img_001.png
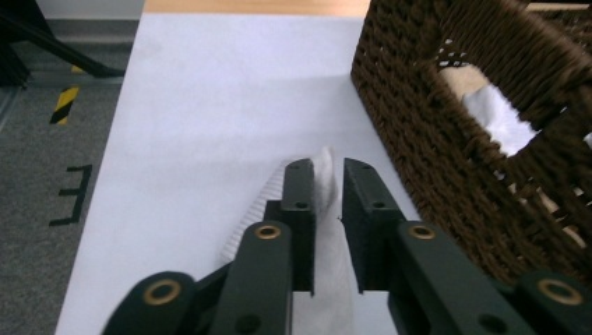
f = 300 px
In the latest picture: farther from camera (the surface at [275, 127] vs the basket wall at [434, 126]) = the surface at [275, 127]
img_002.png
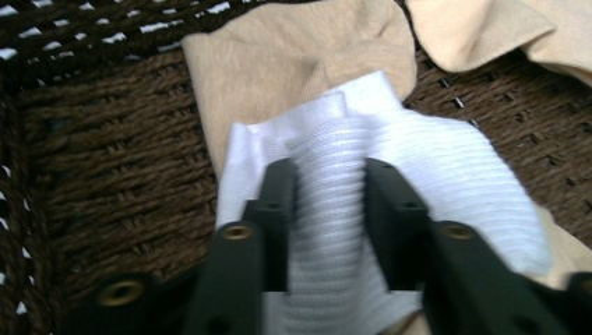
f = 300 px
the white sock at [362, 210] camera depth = 91 millimeters
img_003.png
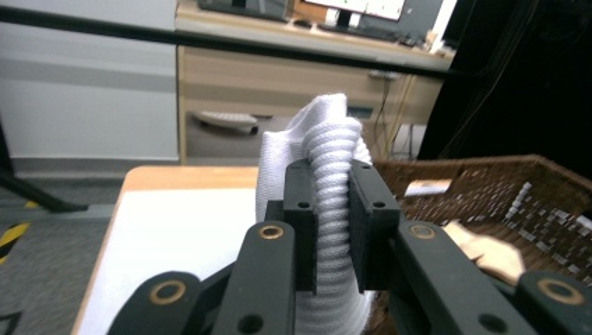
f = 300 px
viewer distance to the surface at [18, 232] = 1063 millimeters
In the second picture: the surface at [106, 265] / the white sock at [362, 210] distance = 100 millimeters
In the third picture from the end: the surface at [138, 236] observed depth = 175 millimeters
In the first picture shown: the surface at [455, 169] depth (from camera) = 167 millimeters
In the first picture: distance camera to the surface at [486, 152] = 146 millimeters
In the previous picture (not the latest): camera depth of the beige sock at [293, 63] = 128 millimeters
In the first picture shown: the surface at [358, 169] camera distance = 106 millimeters
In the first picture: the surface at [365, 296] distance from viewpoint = 168 millimeters
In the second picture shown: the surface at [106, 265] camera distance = 117 millimeters
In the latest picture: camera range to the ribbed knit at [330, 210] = 95 millimeters
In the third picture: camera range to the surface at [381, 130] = 1812 millimeters
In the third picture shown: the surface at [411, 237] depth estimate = 70 millimeters
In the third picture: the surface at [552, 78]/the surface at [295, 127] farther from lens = the surface at [552, 78]
